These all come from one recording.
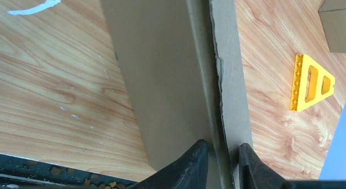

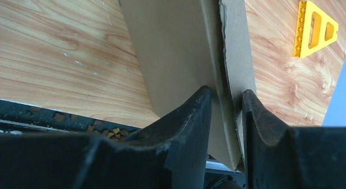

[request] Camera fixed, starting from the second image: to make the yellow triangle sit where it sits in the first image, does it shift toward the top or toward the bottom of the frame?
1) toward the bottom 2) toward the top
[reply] 1)
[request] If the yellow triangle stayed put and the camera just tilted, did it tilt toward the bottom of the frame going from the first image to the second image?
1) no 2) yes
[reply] 2)
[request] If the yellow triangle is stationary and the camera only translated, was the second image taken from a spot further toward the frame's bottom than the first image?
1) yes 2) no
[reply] 1)
